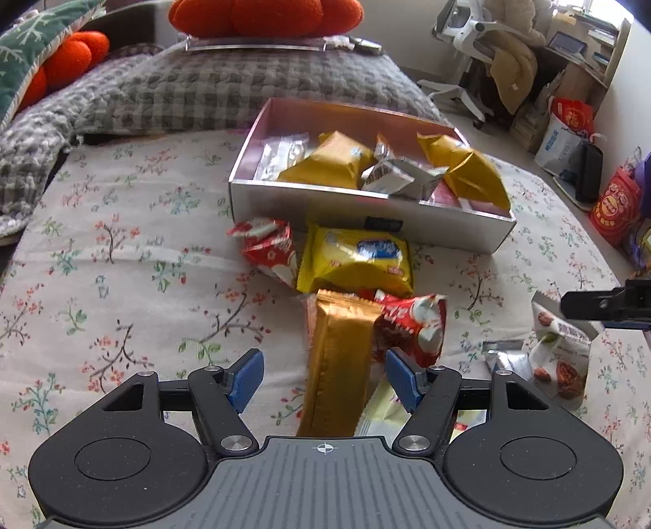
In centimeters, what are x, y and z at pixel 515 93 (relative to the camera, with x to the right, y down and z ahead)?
(109.1, -108.5, 125.5)

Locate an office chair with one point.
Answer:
[467, 29]

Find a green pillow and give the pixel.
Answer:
[24, 61]

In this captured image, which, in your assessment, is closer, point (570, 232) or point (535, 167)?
point (570, 232)

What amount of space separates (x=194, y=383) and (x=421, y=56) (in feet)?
8.379

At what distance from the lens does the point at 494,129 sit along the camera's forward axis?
1.539 metres

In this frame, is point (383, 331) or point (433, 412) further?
point (383, 331)

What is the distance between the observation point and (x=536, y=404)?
2.71 inches

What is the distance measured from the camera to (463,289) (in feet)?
0.791

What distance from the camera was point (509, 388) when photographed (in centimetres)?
8.0

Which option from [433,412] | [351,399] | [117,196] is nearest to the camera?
[433,412]

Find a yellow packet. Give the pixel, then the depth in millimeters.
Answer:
(358, 260), 212 millimeters

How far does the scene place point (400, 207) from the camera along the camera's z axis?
9.11 inches

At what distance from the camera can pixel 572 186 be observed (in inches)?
48.98

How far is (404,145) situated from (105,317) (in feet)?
1.287

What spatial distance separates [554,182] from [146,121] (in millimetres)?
1808

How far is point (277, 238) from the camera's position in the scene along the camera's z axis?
0.690 feet

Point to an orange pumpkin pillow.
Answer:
[265,16]

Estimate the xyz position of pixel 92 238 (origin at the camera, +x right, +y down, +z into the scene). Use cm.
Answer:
(-21.4, -3.9, 21.6)

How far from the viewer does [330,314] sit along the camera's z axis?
175 mm

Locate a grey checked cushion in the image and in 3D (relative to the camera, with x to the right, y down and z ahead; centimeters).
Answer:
(228, 81), at (-12.9, -26.2, 32.3)

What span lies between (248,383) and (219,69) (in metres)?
0.409

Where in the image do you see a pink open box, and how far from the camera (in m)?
[366,203], 0.228 m
